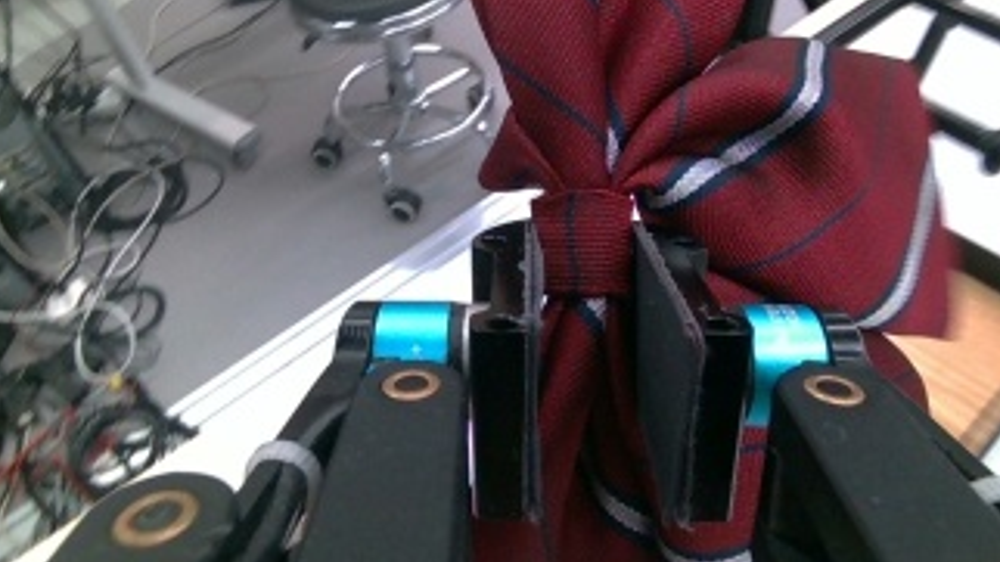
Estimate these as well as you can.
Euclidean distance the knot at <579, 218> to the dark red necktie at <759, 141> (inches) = 1.1
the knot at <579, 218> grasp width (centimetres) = 1.3
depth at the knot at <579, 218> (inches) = 3.7
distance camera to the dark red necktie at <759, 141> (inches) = 3.8
